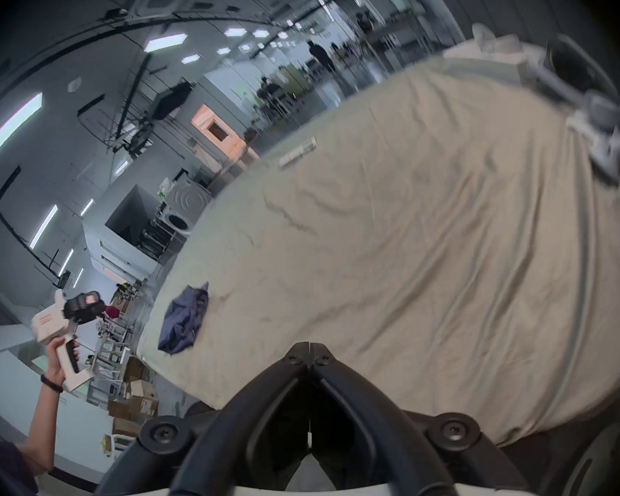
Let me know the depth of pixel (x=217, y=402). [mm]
265

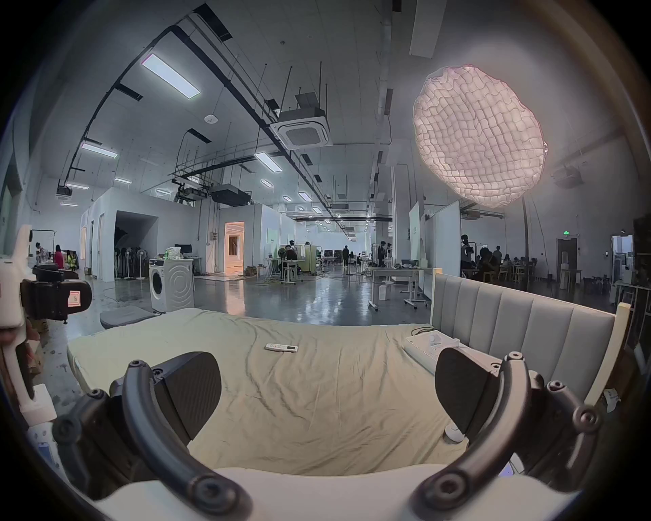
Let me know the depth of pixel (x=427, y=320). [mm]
2566

